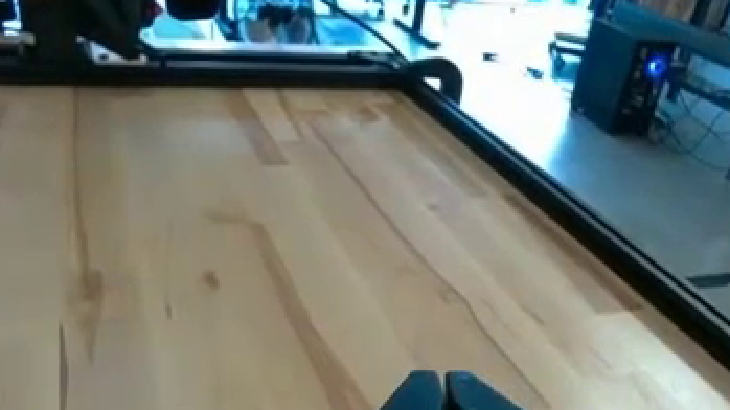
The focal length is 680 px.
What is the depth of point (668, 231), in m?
2.593
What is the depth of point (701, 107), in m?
3.471
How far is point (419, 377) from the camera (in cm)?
10.2
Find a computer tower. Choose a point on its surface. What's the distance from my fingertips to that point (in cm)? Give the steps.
Where the fingertips would meet: pixel (455, 404), depth ≈ 10.9 cm
Computer tower: pixel (628, 61), depth ≈ 331.9 cm
Ahead = object depth − fingertip depth = 331.9 − 10.9 = 321.0 cm
Right of the fingertips ≈ 115.8 cm
Down from the fingertips ≈ -112.6 cm
Straight-line distance = √(ahead² + right² + down²) = √(321.0² + 115.8² + (-112.6)²) = 359.3 cm
